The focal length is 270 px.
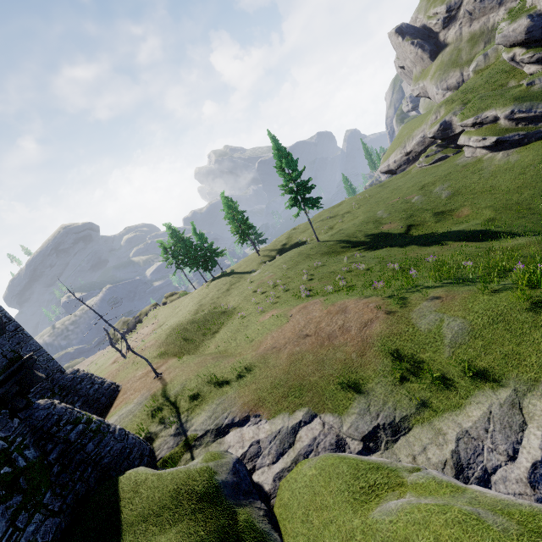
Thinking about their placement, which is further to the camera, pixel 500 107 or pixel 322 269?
pixel 500 107

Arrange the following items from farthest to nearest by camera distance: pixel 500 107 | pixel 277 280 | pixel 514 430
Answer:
pixel 500 107 > pixel 277 280 > pixel 514 430

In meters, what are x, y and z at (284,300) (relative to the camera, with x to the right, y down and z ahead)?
(1.19, 2.48, 23.05)

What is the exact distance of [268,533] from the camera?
7613mm

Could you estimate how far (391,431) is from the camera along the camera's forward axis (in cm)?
926

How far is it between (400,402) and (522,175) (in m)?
31.8

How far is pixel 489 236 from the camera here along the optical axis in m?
22.5

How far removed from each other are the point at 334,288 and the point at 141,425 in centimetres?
1541

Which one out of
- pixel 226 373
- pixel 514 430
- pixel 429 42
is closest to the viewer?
pixel 514 430

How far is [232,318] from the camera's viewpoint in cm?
2594

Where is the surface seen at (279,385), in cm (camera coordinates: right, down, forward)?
(38, 542, 1280)

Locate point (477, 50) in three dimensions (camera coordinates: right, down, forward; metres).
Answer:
(38.59, -41.29, 50.72)

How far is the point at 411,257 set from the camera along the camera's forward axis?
22438mm

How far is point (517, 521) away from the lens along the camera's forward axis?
4.56m

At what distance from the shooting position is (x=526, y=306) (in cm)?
939

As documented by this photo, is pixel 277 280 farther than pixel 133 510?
Yes

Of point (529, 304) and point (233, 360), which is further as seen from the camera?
point (233, 360)

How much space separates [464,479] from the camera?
7539 mm

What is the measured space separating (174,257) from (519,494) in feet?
172

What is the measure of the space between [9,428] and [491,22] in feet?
265

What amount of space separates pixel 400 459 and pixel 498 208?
28.6 meters

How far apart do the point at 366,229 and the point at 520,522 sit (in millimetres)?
33094

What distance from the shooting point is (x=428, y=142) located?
48.8 meters
